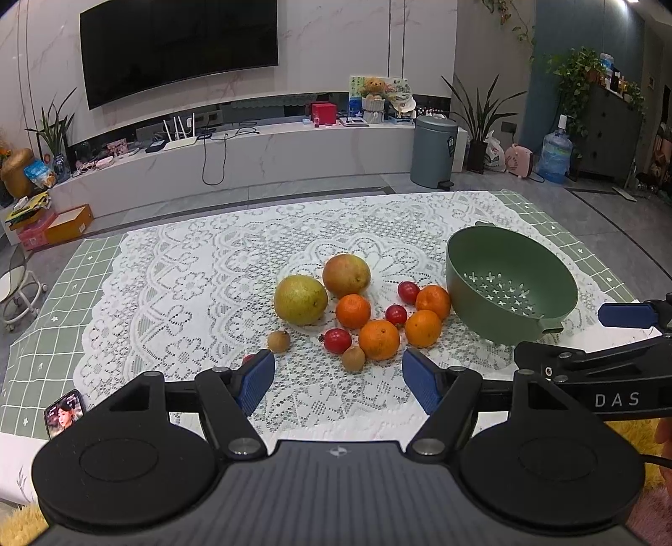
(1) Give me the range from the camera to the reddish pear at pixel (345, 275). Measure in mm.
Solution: 403 mm.
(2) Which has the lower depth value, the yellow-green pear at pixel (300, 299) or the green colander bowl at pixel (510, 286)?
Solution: The yellow-green pear.
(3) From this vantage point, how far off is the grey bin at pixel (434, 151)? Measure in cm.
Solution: 162.9 cm.
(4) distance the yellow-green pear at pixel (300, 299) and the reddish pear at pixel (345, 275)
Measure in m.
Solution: 0.072 m.
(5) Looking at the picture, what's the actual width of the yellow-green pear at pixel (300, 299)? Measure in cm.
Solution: 6.6 cm.
